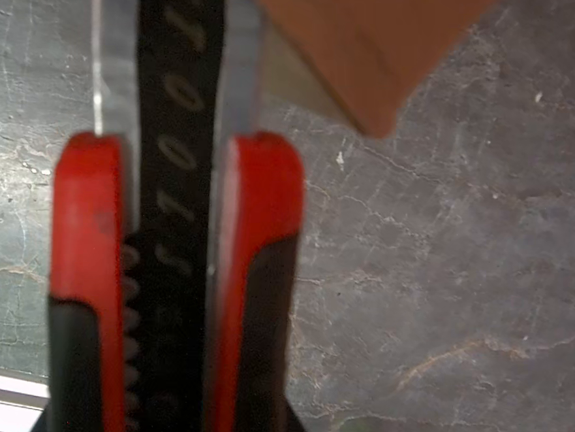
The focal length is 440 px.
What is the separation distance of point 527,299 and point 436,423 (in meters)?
0.12

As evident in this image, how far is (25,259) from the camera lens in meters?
0.21

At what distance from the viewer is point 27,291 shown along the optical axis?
8.77 inches

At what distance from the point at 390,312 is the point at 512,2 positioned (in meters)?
0.20

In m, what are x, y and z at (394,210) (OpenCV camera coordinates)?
(0.064, -0.005, 0.318)

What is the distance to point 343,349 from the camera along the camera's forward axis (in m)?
0.35

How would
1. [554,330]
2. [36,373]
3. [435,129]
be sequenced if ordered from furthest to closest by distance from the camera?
[554,330] > [435,129] > [36,373]

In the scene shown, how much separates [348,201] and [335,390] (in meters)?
0.14

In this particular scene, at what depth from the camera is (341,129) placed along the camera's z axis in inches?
10.73

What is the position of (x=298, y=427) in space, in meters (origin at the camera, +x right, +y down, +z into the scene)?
(0.000, 0.030, 0.074)

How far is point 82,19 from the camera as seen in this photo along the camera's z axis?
0.18 metres

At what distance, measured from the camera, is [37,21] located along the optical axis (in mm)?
171

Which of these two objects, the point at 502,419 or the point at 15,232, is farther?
the point at 502,419

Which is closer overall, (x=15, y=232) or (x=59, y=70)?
(x=59, y=70)

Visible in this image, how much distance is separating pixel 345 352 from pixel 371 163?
136 millimetres

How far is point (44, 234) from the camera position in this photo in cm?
21.4

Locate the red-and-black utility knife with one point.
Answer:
(177, 216)

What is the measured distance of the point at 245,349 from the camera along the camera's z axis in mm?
59
